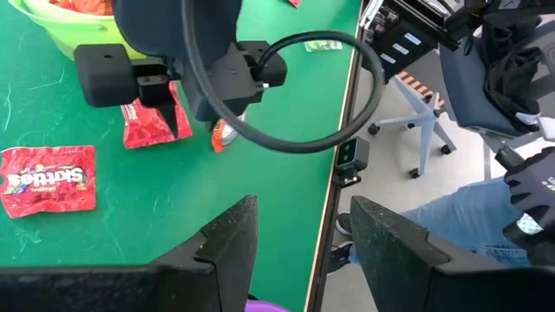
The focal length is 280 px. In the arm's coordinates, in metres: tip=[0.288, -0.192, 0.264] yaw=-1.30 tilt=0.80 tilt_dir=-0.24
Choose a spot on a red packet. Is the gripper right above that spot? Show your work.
Red packet: at (48, 173)
Spot straight below the gripper: (189, 238)
Offset right in the picture: about -0.149 m
Offset up in the picture: about 0.060 m
Picture right, in the arm's axes = (cos(yaw), sin(yaw)) = (cos(-1.30), sin(-1.30)) = (0.267, -0.964)
Picture up, in the arm's axes = (-sin(yaw), cos(yaw)) = (0.964, 0.267)
Move = offset right * picture right + offset up * picture up = -0.149 * (0.267, -0.964) + 0.060 * (0.964, 0.267) = (0.018, 0.160) m
Target = tip + move = (0.288, -0.192) + (0.018, 0.160) = (0.306, -0.032) m
Distance to move = sqrt(0.018^2 + 0.160^2) = 0.161 m
Lined up (within 0.02 m)? 0.161 >= 0.02, so no
